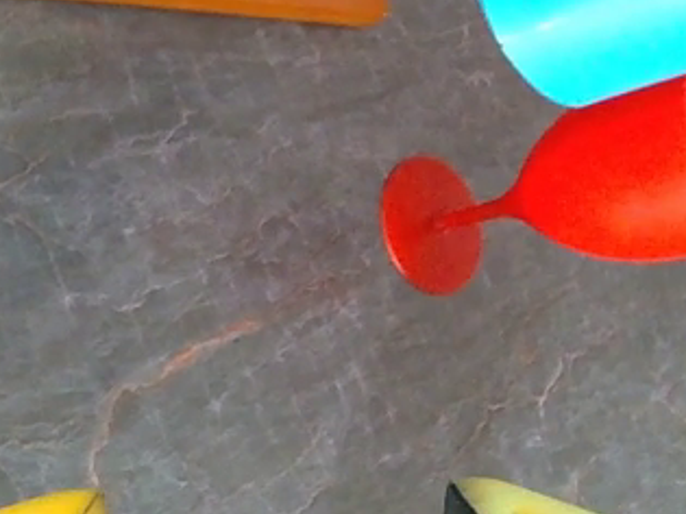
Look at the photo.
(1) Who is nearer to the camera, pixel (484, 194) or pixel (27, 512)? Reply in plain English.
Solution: Measured from the camera, the closer of pixel (484, 194) and pixel (27, 512) is pixel (27, 512).
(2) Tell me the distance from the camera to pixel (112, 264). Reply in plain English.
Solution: The camera's distance to pixel (112, 264) comes out to 340 millimetres.
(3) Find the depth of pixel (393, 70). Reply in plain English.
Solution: The camera is separated from pixel (393, 70) by 466 millimetres.
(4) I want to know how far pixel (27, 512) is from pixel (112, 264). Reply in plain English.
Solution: A string stretched from pixel (27, 512) to pixel (112, 264) would measure 265 millimetres.
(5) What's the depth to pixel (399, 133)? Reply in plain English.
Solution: Looking through the camera, pixel (399, 133) is about 462 millimetres away.
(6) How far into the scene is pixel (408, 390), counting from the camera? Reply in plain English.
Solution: Seen from the camera, pixel (408, 390) lies at a depth of 436 millimetres.
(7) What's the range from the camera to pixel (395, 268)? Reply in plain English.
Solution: Pixel (395, 268) lies at roughly 444 millimetres from the camera.
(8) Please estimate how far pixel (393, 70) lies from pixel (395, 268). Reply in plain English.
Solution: As the crow flies, pixel (393, 70) to pixel (395, 268) is 110 millimetres.
